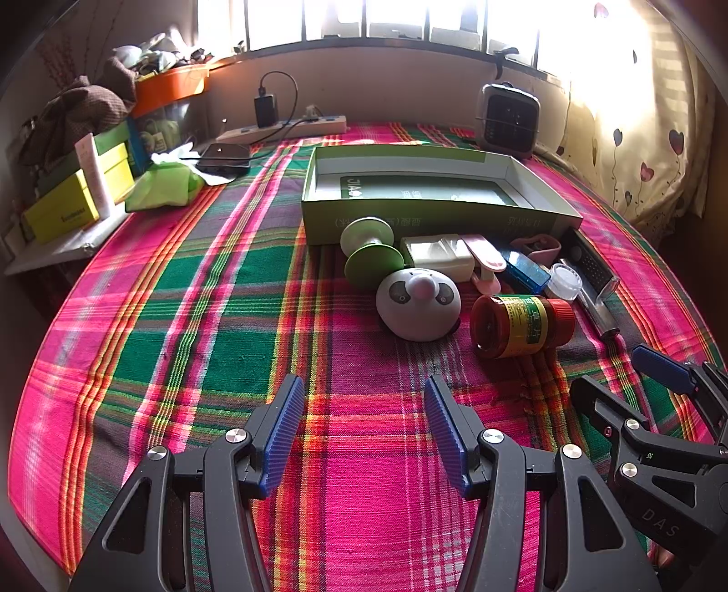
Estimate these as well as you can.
If you measured from the camera, how much farther would the spot at pixel (237, 367) be than the spot at pixel (442, 418)?
(1) 8 cm
(2) 4 cm
Answer: (2)
If you measured from the camera, how much farther would the spot at pixel (330, 246) be than the spot at pixel (249, 362)?
(1) 21 cm
(2) 11 cm
(3) 40 cm
(4) 6 cm
Answer: (4)
If you measured from the camera, how much farther would the spot at pixel (569, 272) be than the spot at pixel (407, 376)?
(1) 3 cm
(2) 2 cm
Answer: (1)
Camera distance of the spot at pixel (208, 171)?
(1) 54 cm
(2) 28 cm
Answer: (2)
What is the distance between the spot at pixel (208, 171) and the spot at pixel (569, 272), measured point to point?
(1) 64 cm
(2) 24 cm
(3) 39 cm
(4) 15 cm
Answer: (3)
Calculate the distance from the spot at pixel (237, 367) to the spot at pixel (407, 376).
(1) 9 cm
(2) 15 cm
(3) 5 cm
Answer: (1)
